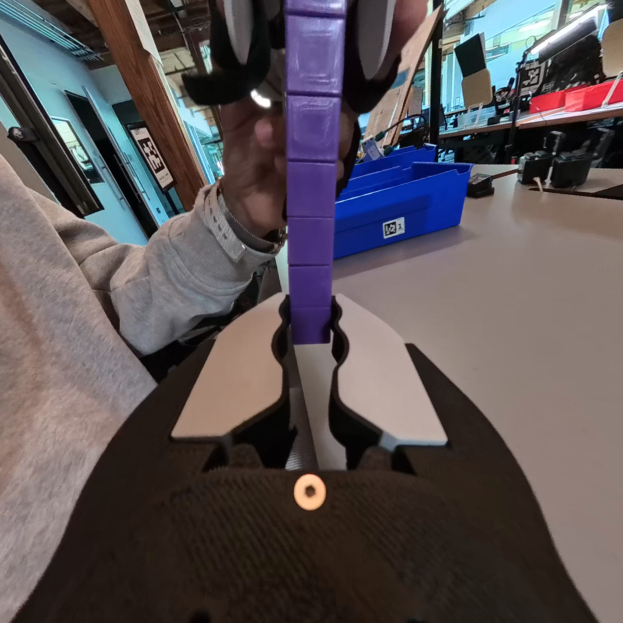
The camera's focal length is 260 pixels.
Q1. Tell me the distance from the viewpoint to pixel (510, 582).
A1. 4.1 cm.

Q2. Would pixel (112, 376) be more than 10 cm from the camera in this shot? True or false?
A2. True.

Q3. Say the depth of pixel (16, 48).
A3. 304.7 cm.

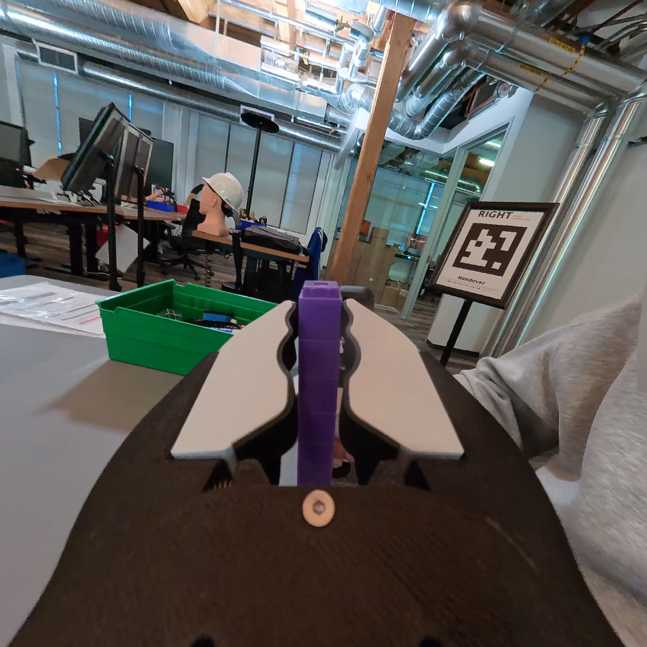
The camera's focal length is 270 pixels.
Q4. Tell me the distance from the viewpoint to pixel (551, 257).
A4. 245.2 cm.

Q5. Would pixel (418, 110) be more than 100 cm from the camera in this shot? True or false?
A5. True.

Q6. Say the depth of pixel (524, 413).
A6. 37.5 cm.

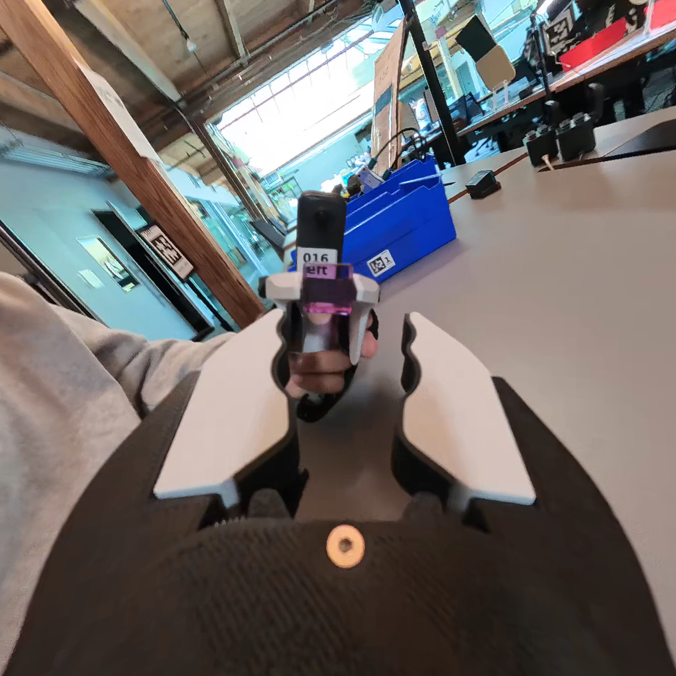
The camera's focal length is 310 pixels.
Q7. Tell me the distance from the viewpoint to pixel (115, 128).
A7. 151.3 cm.

Q8. Would pixel (431, 220) be more than 100 cm from the camera in this shot? True or false?
A8. False.

Q9. Say the depth of pixel (396, 163).
A9. 110.3 cm.

